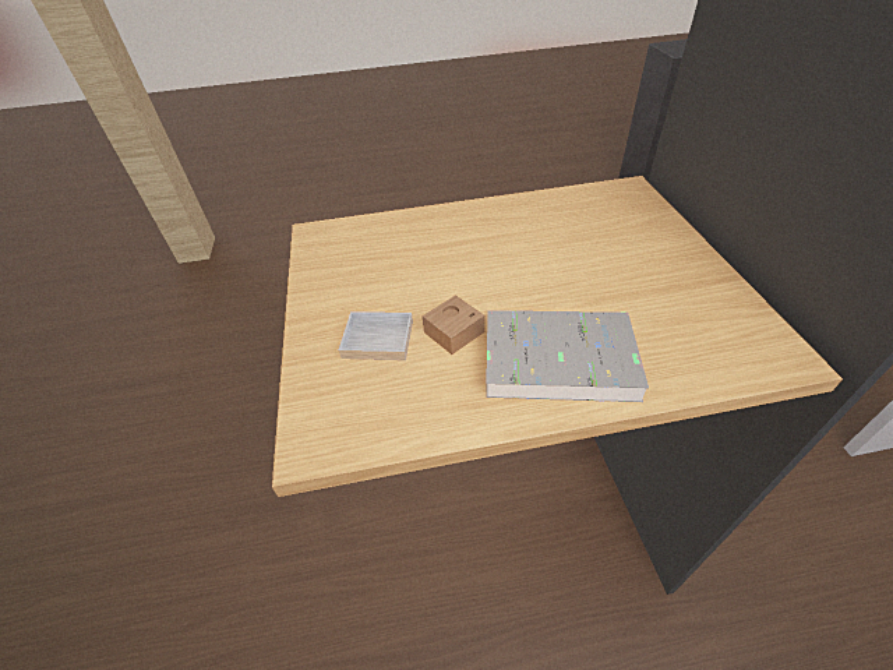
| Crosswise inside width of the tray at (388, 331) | 3 inches |
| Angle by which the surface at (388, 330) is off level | 0° |
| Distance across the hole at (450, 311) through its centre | 1 inch |
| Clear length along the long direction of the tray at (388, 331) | 4 inches |
